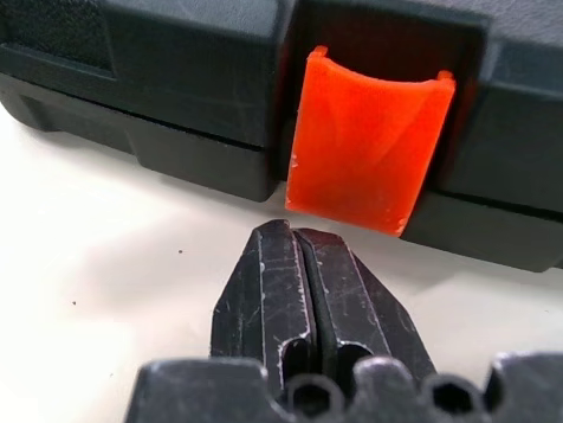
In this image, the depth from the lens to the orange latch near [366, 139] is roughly 9 cm.
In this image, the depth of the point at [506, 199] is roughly 10 cm.
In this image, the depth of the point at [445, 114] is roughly 9 cm.
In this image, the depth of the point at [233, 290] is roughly 7 cm.
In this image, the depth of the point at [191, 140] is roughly 11 cm.
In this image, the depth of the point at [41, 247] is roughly 12 cm.
